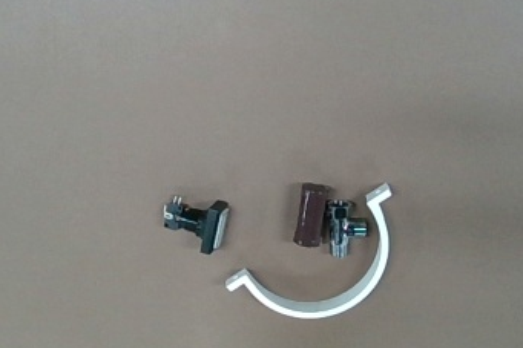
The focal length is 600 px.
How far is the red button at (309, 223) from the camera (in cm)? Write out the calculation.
Actual size ≈ 6.3 cm
Edges: (305, 245), (317, 185)
Size in the image = √((317 - 305)² + (245 - 185)²) = 61 px
Distance = focal length · actual size / size in the image = 600 · 6.3 / 61 = 62.0 cm
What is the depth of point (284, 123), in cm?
60.4
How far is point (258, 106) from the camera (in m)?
0.602
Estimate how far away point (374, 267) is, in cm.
61.7
